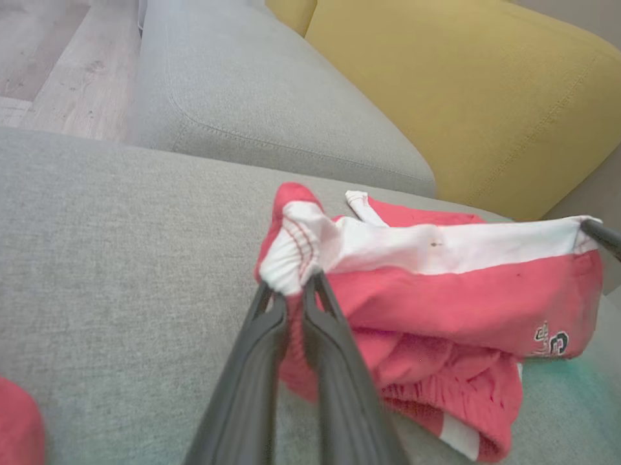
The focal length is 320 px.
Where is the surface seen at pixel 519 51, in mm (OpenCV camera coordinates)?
(402, -350, 629)

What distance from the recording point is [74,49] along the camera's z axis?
1.129 meters

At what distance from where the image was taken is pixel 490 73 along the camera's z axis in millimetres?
665

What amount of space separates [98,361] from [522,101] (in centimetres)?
74.8

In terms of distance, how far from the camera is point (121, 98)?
1.011 metres

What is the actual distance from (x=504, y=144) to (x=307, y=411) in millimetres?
669

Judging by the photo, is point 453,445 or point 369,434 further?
point 453,445

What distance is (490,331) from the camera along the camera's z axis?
151mm

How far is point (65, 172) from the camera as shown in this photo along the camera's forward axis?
0.194 metres

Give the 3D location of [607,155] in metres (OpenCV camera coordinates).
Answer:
(0.645, -0.168, 0.701)

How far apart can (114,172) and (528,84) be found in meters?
0.705

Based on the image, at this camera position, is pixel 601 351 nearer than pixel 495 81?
Yes

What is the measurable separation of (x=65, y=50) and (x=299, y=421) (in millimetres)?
1506

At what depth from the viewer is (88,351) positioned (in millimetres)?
118

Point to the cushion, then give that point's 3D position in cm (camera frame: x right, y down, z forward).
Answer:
(462, 83), at (33.0, -32.4, 71.3)

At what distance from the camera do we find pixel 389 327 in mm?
126

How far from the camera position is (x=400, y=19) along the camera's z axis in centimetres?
90.7

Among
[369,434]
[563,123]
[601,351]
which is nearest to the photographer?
[369,434]
